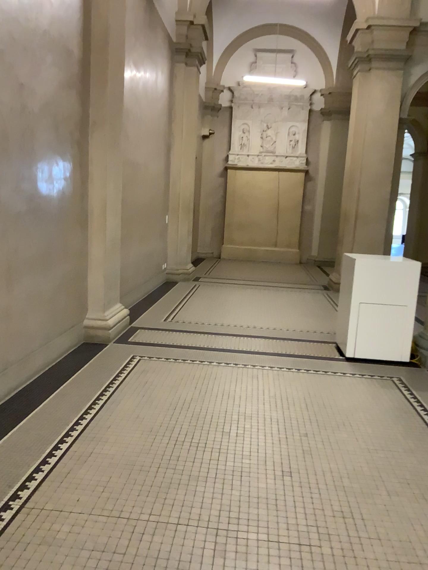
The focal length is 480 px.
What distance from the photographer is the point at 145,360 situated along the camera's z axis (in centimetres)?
425

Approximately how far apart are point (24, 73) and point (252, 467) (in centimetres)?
292

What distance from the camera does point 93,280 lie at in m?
4.83

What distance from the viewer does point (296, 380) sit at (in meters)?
3.99

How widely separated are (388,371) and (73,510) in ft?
10.2

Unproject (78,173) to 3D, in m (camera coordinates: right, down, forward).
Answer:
(-1.26, -1.01, 4.38)

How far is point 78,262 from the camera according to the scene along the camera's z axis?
455cm

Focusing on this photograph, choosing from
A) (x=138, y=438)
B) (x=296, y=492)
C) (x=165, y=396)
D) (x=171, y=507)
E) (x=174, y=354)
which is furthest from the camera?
(x=174, y=354)

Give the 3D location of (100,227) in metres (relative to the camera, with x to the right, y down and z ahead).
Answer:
(-1.16, -0.57, 4.82)

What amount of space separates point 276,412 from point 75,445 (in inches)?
53.9

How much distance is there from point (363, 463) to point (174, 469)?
1.07 m

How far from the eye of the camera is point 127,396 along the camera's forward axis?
3457 millimetres

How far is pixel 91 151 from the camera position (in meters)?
4.60

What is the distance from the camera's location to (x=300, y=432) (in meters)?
3.04

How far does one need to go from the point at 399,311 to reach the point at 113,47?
12.3 ft

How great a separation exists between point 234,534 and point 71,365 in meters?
2.45

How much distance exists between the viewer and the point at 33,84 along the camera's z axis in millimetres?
3361

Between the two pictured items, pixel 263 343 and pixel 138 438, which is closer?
pixel 138 438

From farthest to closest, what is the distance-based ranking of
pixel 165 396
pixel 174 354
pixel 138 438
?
pixel 174 354 > pixel 165 396 > pixel 138 438

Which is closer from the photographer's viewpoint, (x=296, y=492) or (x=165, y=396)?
(x=296, y=492)

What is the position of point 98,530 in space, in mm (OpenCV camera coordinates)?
(-500, 1057, 2039)

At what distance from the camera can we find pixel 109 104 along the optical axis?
471 centimetres

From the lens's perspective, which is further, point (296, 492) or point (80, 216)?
point (80, 216)
